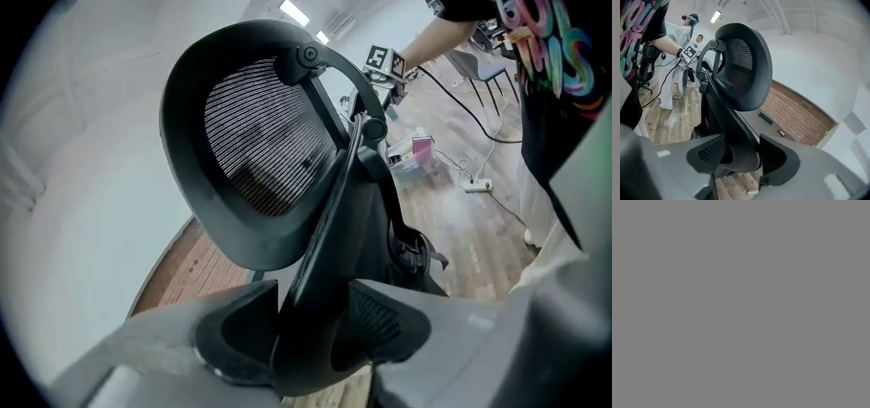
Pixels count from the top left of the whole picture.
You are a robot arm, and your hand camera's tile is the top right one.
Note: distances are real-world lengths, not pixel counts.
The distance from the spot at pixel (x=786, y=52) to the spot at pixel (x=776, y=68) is 43.4 centimetres.
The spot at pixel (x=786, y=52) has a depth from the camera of 119.1 centimetres.
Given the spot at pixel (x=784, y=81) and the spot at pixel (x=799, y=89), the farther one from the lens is the spot at pixel (x=784, y=81).
